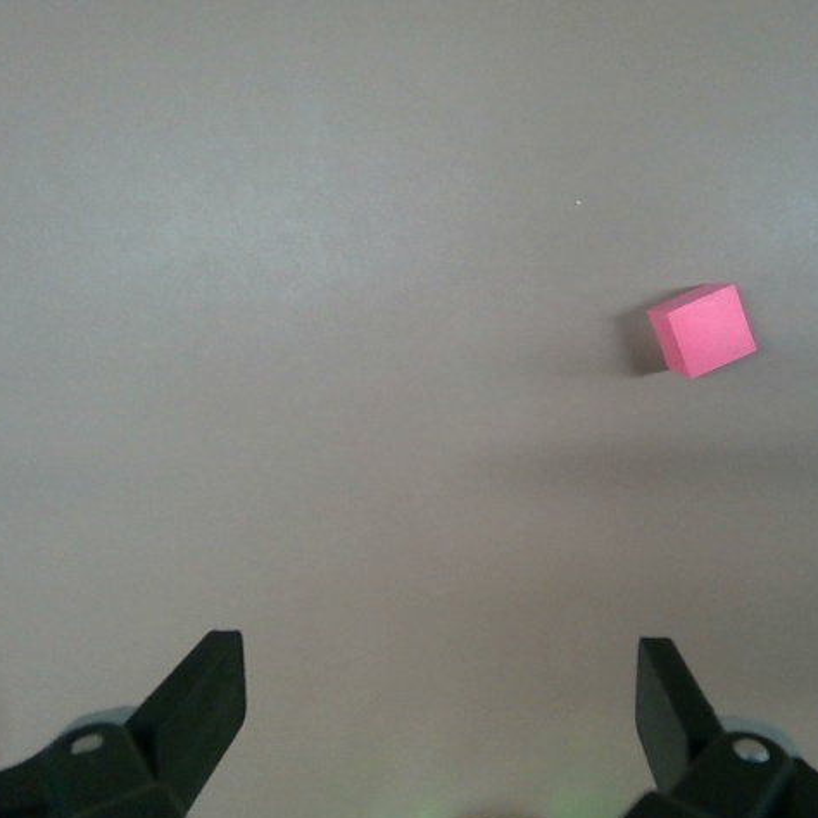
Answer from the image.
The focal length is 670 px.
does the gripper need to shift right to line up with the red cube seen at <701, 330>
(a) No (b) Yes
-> b
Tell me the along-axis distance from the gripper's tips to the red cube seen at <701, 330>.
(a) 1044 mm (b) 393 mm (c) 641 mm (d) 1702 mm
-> b
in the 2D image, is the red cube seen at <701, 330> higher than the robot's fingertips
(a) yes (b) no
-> a
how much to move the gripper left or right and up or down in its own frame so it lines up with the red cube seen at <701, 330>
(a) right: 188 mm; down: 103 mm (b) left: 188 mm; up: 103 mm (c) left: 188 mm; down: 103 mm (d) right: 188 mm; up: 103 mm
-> d
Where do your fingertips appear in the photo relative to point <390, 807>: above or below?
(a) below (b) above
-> b
